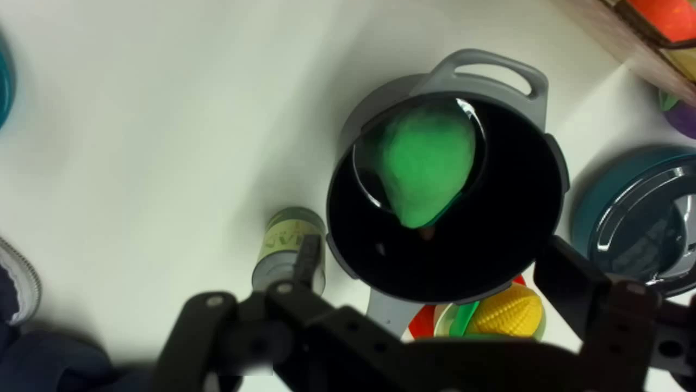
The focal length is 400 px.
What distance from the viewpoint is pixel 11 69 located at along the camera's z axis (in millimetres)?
234

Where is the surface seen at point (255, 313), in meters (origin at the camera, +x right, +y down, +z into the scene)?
(-0.027, 0.033, 0.113)

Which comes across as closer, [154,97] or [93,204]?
[154,97]

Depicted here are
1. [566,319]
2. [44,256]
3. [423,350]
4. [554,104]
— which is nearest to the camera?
[423,350]

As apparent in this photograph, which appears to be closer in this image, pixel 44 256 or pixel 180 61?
pixel 180 61

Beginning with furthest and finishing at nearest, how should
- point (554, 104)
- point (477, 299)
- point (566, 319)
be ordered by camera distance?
point (554, 104) → point (477, 299) → point (566, 319)

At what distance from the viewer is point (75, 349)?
29.1 centimetres

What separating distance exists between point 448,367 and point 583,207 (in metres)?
0.24

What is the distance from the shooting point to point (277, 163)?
0.26 metres

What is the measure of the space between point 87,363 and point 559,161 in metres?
0.34

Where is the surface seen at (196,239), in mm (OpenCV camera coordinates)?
(-110, 30, 283)

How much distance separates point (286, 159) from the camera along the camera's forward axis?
0.26m

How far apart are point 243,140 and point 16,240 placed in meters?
0.18

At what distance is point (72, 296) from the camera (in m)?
0.30

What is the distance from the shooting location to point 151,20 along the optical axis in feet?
0.74

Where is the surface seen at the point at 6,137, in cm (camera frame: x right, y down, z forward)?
(-21.5, -3.8, 24.9)

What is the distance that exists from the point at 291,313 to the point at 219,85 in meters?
0.18

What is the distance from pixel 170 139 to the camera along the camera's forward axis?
0.833ft

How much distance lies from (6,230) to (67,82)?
4.69 inches

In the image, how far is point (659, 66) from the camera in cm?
17.1

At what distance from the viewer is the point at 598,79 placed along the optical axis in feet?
0.83

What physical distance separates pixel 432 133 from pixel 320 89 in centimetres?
8.6

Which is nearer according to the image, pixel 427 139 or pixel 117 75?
pixel 427 139
